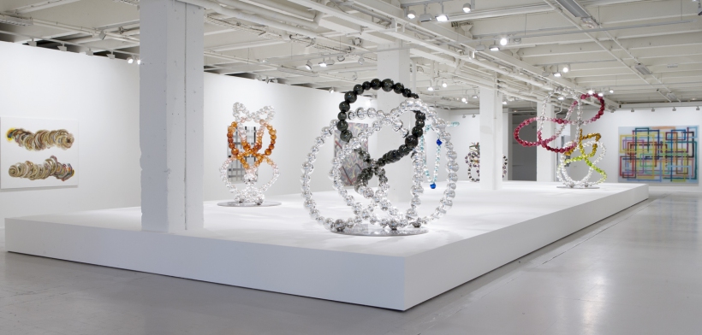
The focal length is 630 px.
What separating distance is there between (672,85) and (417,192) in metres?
15.3

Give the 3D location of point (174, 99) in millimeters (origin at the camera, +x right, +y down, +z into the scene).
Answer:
(-2040, -785, 7293)

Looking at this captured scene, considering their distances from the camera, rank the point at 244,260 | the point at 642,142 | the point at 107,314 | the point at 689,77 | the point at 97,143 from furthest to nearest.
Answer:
the point at 642,142
the point at 689,77
the point at 97,143
the point at 244,260
the point at 107,314

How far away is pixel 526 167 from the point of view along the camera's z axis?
3228 cm

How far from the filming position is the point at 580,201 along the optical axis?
12312 millimetres

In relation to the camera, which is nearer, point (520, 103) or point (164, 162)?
point (164, 162)

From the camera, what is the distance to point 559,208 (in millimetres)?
10680

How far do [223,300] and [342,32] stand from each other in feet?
21.0

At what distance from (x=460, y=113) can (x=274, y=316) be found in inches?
916

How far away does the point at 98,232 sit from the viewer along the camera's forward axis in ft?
25.0

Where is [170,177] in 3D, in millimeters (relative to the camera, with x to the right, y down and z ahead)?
(-2066, 113, 7246)

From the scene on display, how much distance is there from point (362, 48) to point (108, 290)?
7.59 meters

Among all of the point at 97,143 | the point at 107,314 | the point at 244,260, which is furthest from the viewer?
the point at 97,143

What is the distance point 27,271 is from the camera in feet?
23.6

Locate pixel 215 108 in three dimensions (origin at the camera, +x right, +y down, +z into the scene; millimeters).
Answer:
(-3331, -1439, 15516)

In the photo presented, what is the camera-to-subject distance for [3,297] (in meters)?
5.91

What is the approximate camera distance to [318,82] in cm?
1898

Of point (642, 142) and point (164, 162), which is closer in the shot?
point (164, 162)

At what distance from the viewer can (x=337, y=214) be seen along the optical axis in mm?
9656

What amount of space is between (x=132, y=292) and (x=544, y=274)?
440 cm

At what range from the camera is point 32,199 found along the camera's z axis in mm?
11727

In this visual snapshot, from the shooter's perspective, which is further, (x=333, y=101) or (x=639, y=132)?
(x=639, y=132)

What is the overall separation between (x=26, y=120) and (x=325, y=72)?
7.22 meters
